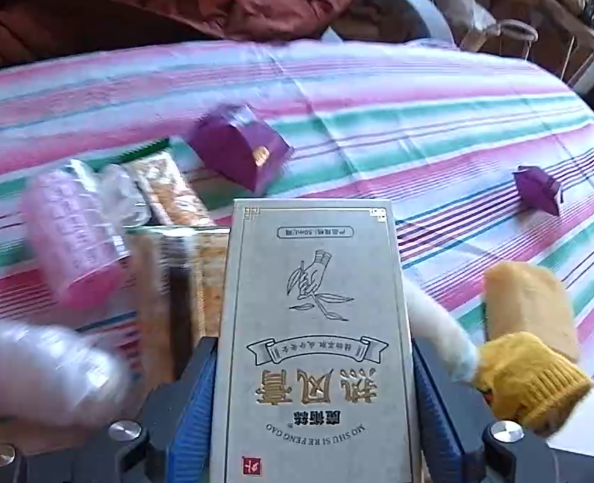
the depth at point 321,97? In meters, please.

The distance between the lens and point 321,97 is 0.347 metres.

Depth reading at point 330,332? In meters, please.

The z-distance from the camera to point 330,332 is 0.116 metres.

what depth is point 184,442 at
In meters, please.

In this image, the depth of point 184,442 is roughly 0.083 metres.

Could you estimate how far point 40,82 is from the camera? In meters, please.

The picture puts point 40,82 at a depth of 0.265 metres.

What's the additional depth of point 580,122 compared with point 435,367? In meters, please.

Compared with point 435,367, point 580,122 is farther from the lens by 0.433 metres.

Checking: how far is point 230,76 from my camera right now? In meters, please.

The distance from the camera to point 230,76 comes out to 0.327 metres.

